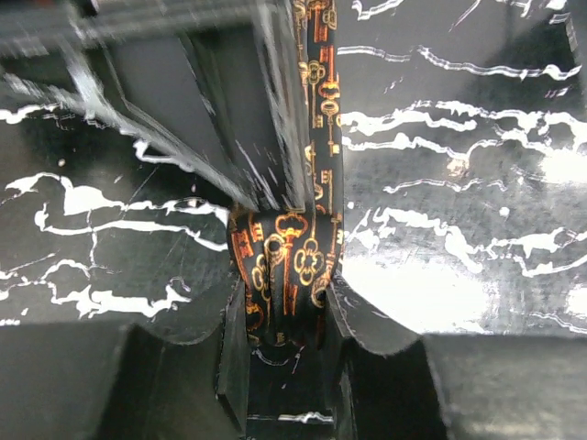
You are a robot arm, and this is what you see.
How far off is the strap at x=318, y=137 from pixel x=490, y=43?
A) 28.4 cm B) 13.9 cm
B) 13.9 cm
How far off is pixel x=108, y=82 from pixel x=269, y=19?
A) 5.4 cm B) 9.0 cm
A) 5.4 cm
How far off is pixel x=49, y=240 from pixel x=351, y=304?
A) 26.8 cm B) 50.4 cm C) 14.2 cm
C) 14.2 cm
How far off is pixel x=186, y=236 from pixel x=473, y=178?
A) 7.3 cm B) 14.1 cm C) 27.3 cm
B) 14.1 cm
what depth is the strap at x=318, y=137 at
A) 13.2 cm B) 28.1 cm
A) 13.2 cm
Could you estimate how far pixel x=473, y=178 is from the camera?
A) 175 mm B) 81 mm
A) 175 mm
